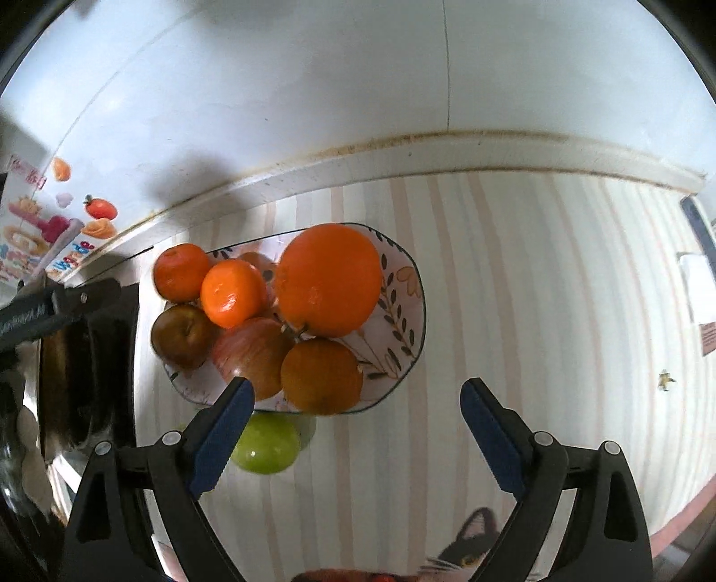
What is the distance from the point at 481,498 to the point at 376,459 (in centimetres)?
10.1

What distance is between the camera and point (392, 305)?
8.77 inches

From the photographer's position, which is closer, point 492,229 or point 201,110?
point 201,110

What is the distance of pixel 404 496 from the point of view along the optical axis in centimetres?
18.8

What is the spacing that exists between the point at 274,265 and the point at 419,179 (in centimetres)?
17.1

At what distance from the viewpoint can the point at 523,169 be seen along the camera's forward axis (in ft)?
0.787

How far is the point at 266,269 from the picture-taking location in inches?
10.24

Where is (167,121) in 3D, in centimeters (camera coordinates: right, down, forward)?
(-17.2, -16.7, 16.5)

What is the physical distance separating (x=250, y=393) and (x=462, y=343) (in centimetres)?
16.9

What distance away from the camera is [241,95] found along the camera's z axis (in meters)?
0.164

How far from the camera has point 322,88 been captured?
0.172 meters

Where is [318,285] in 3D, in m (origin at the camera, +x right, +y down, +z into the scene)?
(-0.023, -0.011, 0.168)

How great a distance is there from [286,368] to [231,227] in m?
0.213

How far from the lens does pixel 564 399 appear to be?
17.8cm

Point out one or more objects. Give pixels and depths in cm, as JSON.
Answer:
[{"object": "red apple", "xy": [250, 351], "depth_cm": 18.2}, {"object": "brown apple", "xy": [181, 335], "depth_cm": 21.0}, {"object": "patterned plate", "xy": [402, 286], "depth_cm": 21.7}]

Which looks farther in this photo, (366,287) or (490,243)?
(490,243)

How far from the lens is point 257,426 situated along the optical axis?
188 mm

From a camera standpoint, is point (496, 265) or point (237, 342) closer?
point (237, 342)
